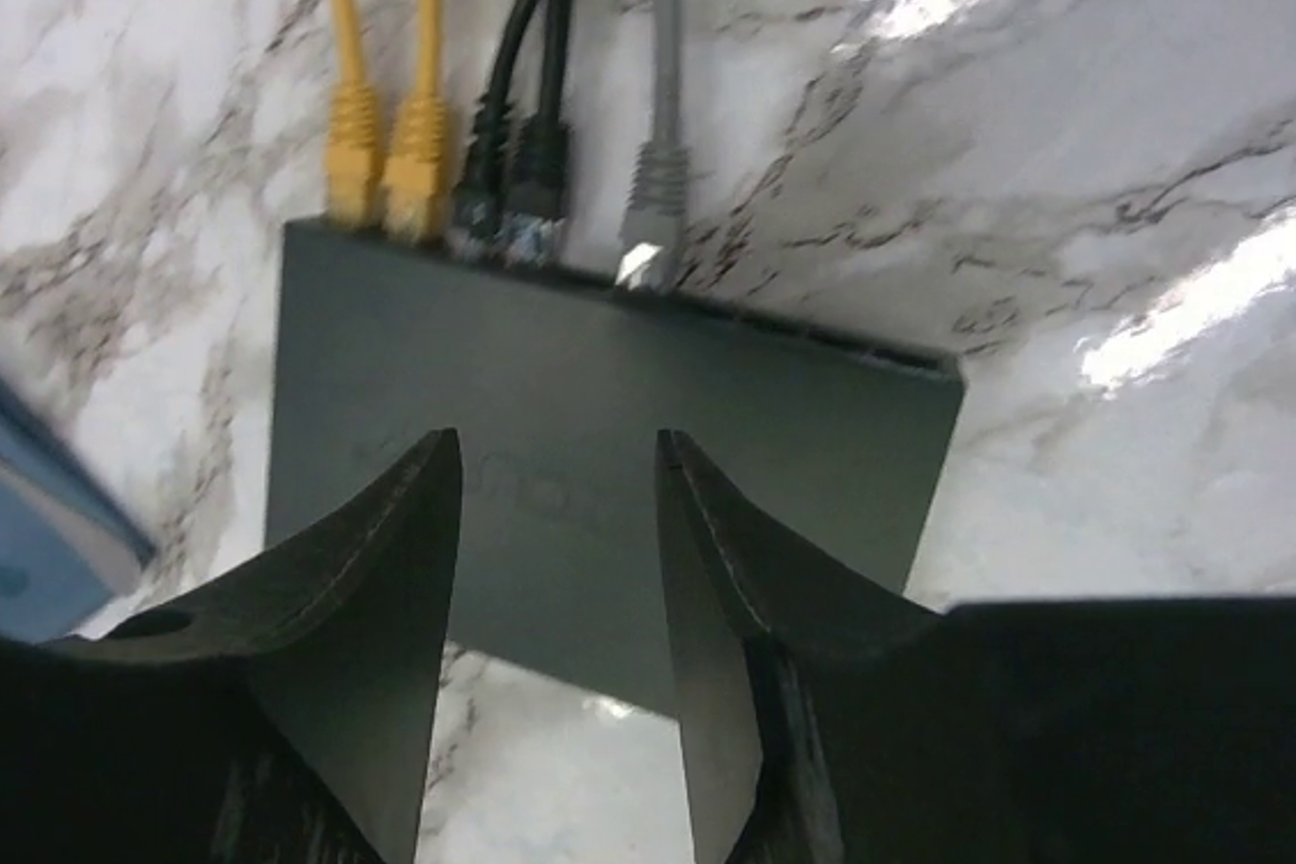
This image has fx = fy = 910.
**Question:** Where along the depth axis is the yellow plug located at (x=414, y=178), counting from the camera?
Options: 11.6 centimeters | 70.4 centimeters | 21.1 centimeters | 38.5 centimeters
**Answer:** 21.1 centimeters

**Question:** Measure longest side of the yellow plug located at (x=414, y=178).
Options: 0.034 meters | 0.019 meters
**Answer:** 0.034 meters

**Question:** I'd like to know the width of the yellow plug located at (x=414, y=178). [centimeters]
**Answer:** 1.5 centimeters

